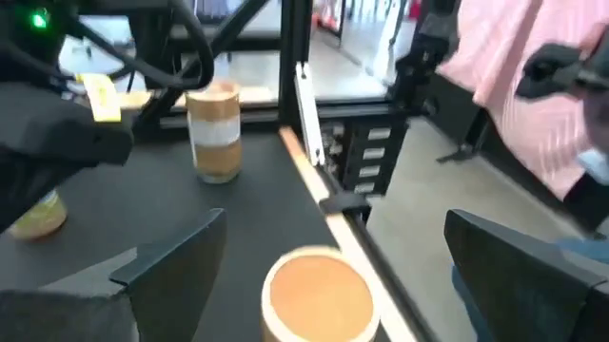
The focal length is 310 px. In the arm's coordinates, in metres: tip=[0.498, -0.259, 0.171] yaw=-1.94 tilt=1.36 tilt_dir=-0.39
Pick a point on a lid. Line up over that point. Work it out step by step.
Lid: at (319, 291)
Spot straight below the gripper: (318, 320)
Gap right in the image ≈ 0.001 m
Gap up in the image ≈ 0.015 m
Image right, in the arm's axes = (cos(yaw), sin(yaw)) = (cos(-1.94), sin(-1.94)) = (-0.361, -0.933)
Image up, in the arm's axes = (-sin(yaw), cos(yaw)) = (0.933, -0.361)
Move = gap right × image right + gap up × image up = 0.001 × (-0.361, -0.933) + 0.015 × (0.933, -0.361) = (0.014, -0.006) m
Target = tip + move = (0.498, -0.259) + (0.014, -0.006) = (0.512, -0.265) m
Length of the move = √(0.014² + (-0.006)²) = 0.015 m
Lined up before moving (within 0.02 m)? 0.015 < 0.02, so yes
